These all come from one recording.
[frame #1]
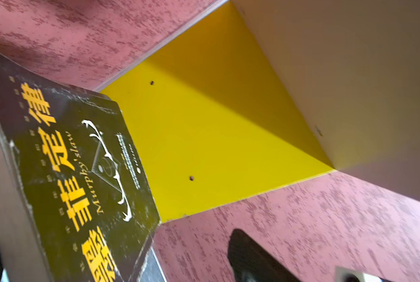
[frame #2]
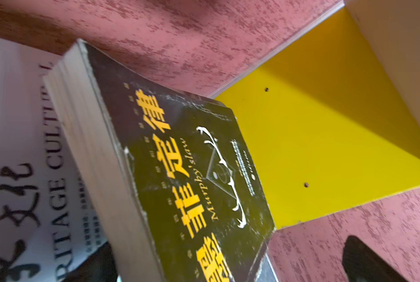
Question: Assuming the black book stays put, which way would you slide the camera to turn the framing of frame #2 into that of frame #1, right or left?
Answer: Right

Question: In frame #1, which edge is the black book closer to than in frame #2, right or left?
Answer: Left

